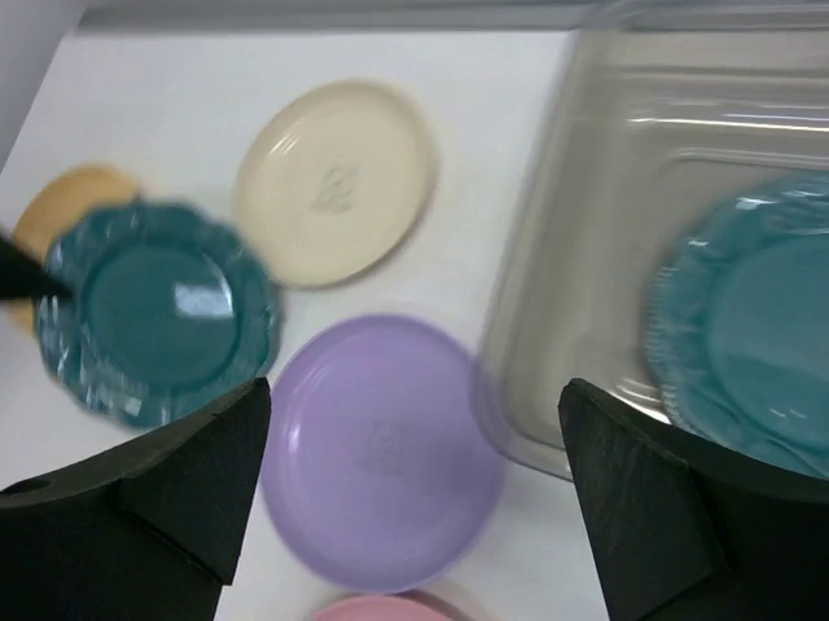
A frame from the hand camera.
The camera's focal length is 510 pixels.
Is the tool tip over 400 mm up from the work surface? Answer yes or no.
No
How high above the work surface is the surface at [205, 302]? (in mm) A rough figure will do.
32 mm
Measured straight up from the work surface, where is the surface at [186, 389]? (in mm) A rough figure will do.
18 mm
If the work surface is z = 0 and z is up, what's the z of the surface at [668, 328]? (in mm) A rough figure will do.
22 mm
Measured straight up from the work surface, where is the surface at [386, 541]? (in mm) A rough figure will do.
0 mm
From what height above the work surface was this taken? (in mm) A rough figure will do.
369 mm
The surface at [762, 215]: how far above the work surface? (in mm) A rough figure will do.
20 mm
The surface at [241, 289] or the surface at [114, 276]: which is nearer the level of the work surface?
The surface at [241, 289]
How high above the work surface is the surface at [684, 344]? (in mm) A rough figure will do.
19 mm
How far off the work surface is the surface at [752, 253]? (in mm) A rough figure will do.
15 mm
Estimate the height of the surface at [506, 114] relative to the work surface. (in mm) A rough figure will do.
0 mm
